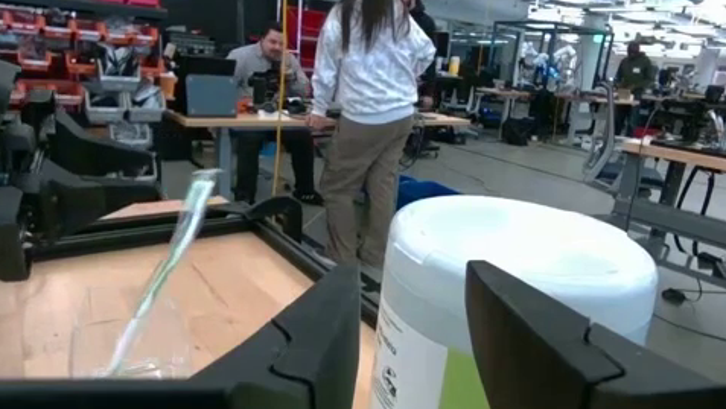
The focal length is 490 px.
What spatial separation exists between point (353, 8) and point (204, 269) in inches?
63.58

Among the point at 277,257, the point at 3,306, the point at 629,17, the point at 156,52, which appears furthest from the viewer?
the point at 629,17

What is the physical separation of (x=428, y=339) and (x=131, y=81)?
85.55 inches

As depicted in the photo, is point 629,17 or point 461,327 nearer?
point 461,327

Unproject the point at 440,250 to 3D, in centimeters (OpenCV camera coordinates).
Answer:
(2.9, 1.7, 18.0)

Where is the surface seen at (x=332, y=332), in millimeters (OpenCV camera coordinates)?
(-4, 18, 71)

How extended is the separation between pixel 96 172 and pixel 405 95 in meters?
1.799

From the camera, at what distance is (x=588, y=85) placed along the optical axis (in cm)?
560.1

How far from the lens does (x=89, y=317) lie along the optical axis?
49.1 centimetres

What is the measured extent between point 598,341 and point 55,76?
2307 mm

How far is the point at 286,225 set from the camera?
2.567 feet

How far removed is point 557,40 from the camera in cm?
559.1

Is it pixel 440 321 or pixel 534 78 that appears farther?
pixel 534 78

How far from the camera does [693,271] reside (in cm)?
245.2

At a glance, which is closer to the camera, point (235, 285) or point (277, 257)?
point (235, 285)

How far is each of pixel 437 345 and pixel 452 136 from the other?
3.512 metres

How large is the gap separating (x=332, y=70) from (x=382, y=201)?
0.667m

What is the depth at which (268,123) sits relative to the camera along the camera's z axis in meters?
2.274

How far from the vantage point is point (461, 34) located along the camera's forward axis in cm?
565.9

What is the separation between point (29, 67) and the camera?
1861 millimetres

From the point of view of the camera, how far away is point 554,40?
5519mm

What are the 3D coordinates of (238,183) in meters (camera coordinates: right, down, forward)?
(-0.676, -0.115, 2.665)

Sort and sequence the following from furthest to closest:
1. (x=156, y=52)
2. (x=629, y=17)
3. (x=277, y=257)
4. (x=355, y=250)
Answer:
(x=629, y=17)
(x=355, y=250)
(x=156, y=52)
(x=277, y=257)
